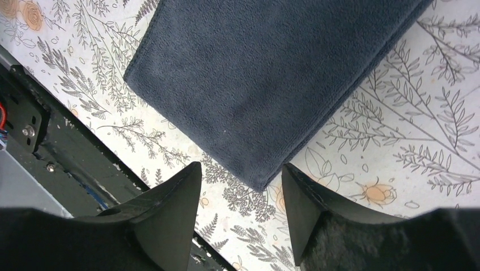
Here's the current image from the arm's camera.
Q: gripper has to go left to reach the floral-print covering? Answer in JSON.
A: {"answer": false}
Q: Is the separation between the dark grey-blue cloth towel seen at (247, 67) and the tool tip below 4 centimeters? Answer in JSON.
A: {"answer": false}
Q: remaining gripper advance to the floral-print covering? (in cm) Answer in JSON.
A: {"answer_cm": 1.6}
